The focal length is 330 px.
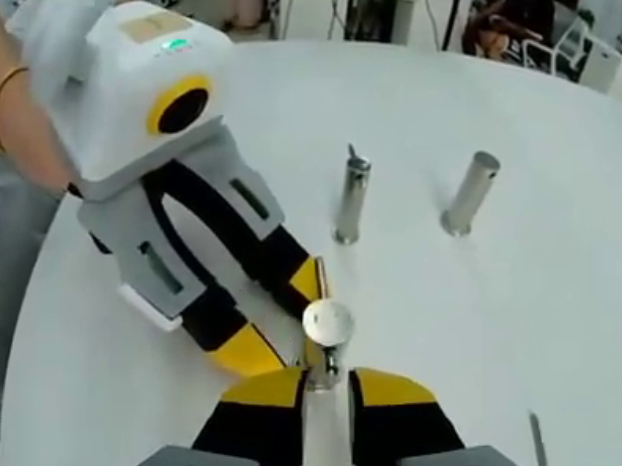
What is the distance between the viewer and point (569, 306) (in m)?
0.19

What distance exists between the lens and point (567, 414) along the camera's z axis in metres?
0.14

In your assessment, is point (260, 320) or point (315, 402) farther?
point (260, 320)

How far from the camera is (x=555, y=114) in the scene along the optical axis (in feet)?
1.34

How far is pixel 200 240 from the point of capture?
0.22 metres

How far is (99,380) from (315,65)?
16.93 inches

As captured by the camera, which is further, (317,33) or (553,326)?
(317,33)

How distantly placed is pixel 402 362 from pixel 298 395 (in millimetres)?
97

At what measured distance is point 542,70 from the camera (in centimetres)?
165.8

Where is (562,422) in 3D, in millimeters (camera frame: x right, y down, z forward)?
(157, 121, 138)

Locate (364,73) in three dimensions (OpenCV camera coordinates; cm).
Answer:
(7.2, -21.3, 40.7)

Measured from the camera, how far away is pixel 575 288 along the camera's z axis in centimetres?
20.2

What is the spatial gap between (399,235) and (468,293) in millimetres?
64

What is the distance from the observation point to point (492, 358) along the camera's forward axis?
0.561ft

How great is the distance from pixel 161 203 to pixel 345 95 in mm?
287

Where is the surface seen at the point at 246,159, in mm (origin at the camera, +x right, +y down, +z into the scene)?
(-55, -62, 275)

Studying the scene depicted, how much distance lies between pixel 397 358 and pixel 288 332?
0.06m

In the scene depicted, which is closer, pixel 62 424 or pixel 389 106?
pixel 62 424

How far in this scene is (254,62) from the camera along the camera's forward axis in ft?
1.36

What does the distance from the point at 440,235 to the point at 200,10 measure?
13.959 feet

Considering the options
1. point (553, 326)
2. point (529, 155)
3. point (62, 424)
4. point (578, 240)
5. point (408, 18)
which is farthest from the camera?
point (408, 18)

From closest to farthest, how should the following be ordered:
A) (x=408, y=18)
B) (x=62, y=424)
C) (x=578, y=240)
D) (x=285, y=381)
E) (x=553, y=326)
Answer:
(x=285, y=381)
(x=62, y=424)
(x=553, y=326)
(x=578, y=240)
(x=408, y=18)

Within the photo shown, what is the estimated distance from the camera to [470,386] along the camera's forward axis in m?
0.16
